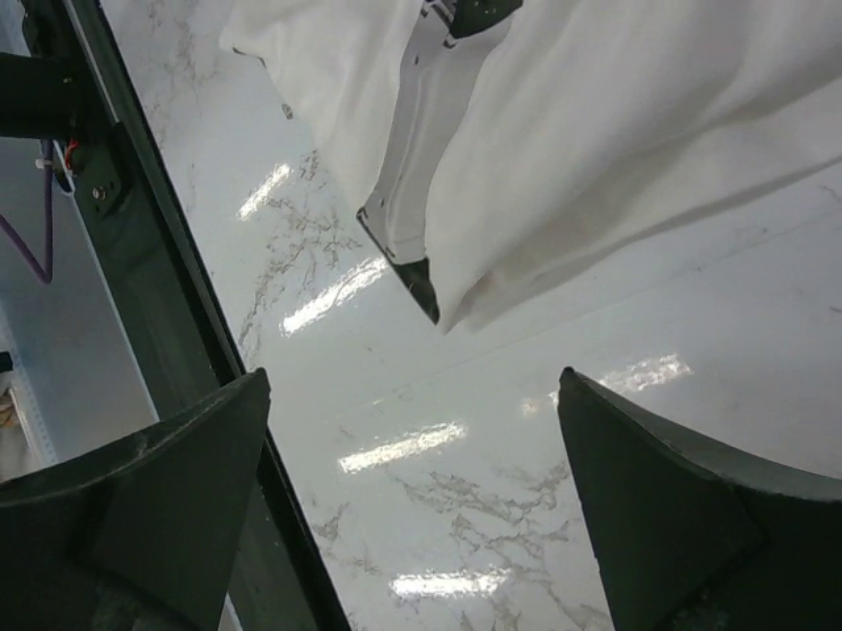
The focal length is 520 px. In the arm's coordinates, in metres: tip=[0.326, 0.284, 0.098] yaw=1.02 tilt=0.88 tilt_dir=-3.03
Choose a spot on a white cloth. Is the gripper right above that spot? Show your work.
White cloth: at (626, 118)
Where the gripper would land: (540, 328)
Offset right in the image ~ 0.040 m
Offset up in the image ~ 0.077 m
Image right, in the arm's axes = (cos(yaw), sin(yaw)) = (cos(1.02), sin(1.02)) = (0.523, 0.852)
Image up, in the arm's axes = (-sin(yaw), cos(yaw)) = (-0.852, 0.523)
Move = offset right * image right + offset up * image up = 0.040 * (0.523, 0.852) + 0.077 * (-0.852, 0.523) = (-0.045, 0.074) m
New position = tip + move = (0.326, 0.284) + (-0.045, 0.074) = (0.281, 0.358) m
Length of the move = sqrt((-0.045)**2 + 0.074**2) = 0.087 m
Lined up (within 0.02 m)? 0.087 >= 0.02, so no
